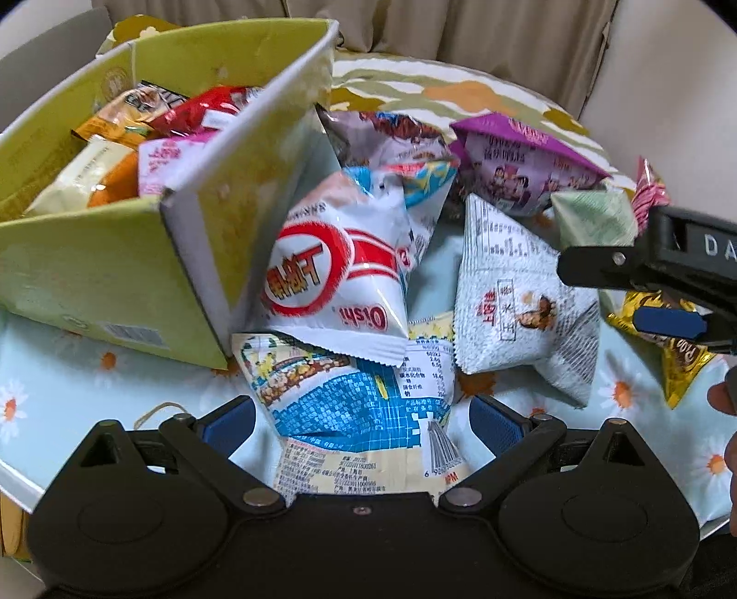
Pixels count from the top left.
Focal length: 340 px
Operator: Distance of the blue-checkered packet at [350, 410] from the lens? In cm, please. Digits only.
Robot: 13.7
Operator: At what distance from the camera does the point at [400, 88] appear? In cm, please. Digits only.
Robot: 79.2
Operator: What is the Euclidean distance between the blue-checkered packet at [350, 410] and the point at [376, 126]? In cm, please. Digits only.
Robot: 19.6
Operator: Of the point at [462, 84] and the point at [346, 345], which is a longer way from the camera?
Robot: point at [462, 84]
Operator: Estimate how far from the lens the point at [376, 126] is. In cm, please. Digits only.
Robot: 22.0
Operator: depth from camera for the point at [220, 434]
In cm, please. Digits only.
Robot: 10.9
Operator: The point at [629, 311] — depth? In cm, please. Digits only.
Robot: 22.1
